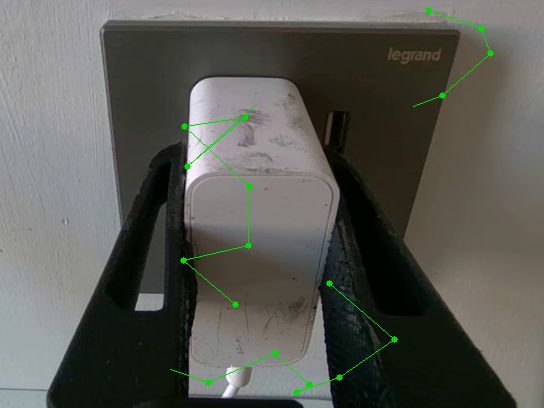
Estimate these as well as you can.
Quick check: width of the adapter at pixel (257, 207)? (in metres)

0.029 meters

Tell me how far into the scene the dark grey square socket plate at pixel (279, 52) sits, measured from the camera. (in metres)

0.128 meters

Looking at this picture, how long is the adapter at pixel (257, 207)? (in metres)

0.071 meters

